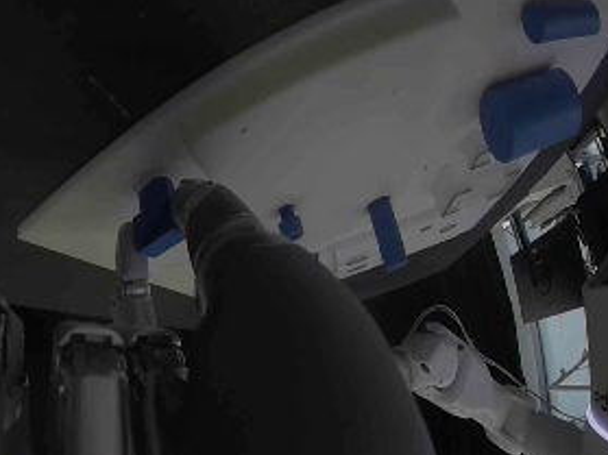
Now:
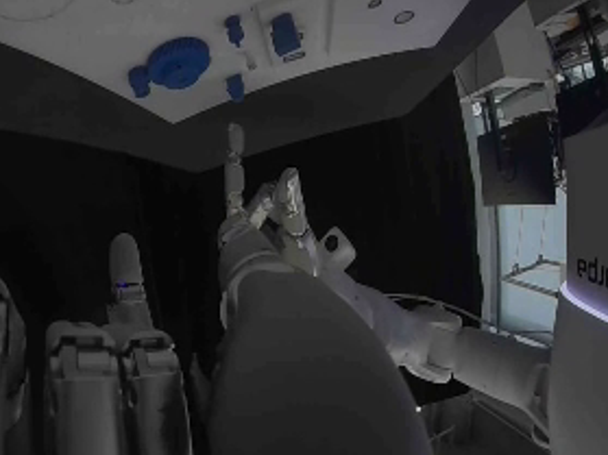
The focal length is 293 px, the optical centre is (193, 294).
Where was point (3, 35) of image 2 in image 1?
hidden
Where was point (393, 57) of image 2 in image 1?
[436, 244]
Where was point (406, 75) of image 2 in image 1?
[446, 249]
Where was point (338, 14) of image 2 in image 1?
hidden
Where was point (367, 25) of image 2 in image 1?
[418, 238]
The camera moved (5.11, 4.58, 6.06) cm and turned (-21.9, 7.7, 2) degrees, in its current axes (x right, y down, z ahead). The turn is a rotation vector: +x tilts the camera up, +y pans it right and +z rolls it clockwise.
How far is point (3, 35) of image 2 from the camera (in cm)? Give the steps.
Same point in image 1: hidden, so can't triangulate
Estimated depth ≈ 14.5 cm
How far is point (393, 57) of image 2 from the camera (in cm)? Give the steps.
Same point in image 1: (436, 244)
Lens distortion: too large to triangulate
Estimated depth ≈ 29.1 cm
